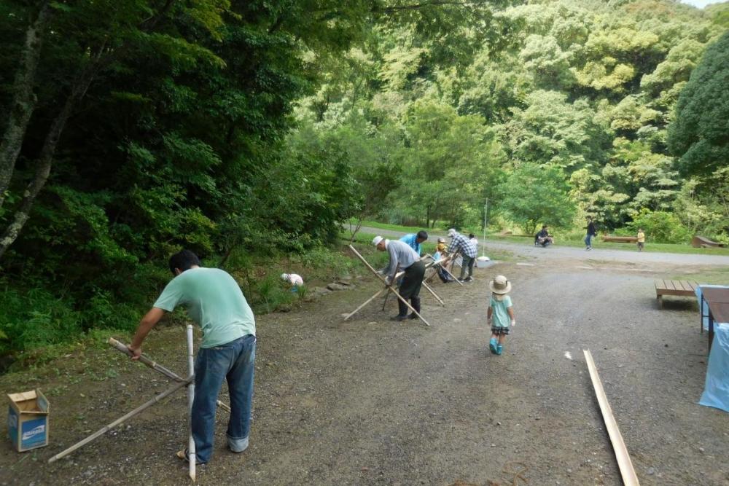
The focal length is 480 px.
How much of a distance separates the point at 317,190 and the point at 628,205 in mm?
27310

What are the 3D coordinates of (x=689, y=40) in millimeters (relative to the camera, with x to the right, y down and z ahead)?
(22237, -13877, 32812)

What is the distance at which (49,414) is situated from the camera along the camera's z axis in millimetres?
4488

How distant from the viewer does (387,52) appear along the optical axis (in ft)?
112

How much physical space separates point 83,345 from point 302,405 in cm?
358

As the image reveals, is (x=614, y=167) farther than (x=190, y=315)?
Yes

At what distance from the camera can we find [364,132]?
2861 centimetres

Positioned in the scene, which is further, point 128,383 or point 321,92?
point 321,92

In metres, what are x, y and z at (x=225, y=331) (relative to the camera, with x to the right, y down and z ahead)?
(-1.07, 0.69, 3.70)

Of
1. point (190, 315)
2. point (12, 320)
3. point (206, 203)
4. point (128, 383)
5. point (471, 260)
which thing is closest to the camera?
point (190, 315)

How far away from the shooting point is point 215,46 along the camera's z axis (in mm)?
9305

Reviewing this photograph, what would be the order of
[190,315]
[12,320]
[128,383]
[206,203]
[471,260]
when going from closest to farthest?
[190,315]
[128,383]
[12,320]
[206,203]
[471,260]

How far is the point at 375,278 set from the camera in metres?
13.9

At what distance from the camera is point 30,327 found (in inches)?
258

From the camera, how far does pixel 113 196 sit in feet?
26.9

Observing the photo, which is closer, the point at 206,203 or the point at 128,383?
the point at 128,383

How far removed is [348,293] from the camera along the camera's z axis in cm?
1179

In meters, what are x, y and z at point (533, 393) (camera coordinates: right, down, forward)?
(1.95, 1.73, 5.50)

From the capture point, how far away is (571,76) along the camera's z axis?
37.0 meters

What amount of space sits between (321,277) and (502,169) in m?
22.4

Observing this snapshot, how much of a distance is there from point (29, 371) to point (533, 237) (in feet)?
78.8

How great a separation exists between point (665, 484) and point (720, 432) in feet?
4.56

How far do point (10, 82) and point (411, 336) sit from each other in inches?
301
